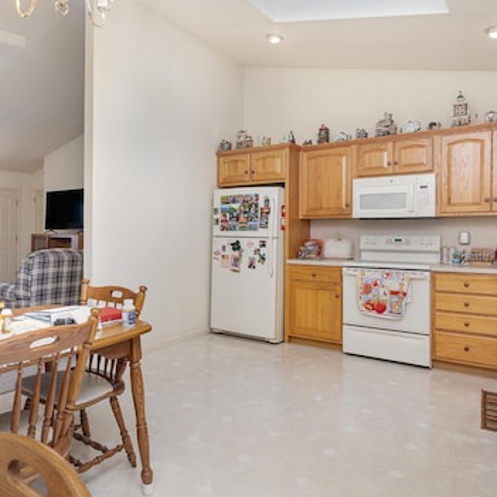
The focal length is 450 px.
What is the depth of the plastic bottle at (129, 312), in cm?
201.6
